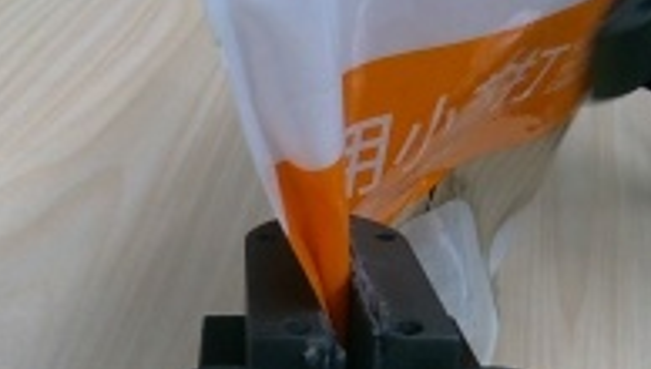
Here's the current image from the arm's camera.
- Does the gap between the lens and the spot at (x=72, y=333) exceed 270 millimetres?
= No.
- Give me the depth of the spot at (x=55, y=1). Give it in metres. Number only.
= 0.318
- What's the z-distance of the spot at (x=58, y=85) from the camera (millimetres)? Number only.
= 277
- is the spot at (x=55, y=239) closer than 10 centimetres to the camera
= No.
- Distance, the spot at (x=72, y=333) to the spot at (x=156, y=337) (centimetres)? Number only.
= 2.4
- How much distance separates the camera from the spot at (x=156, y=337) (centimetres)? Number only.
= 20.8
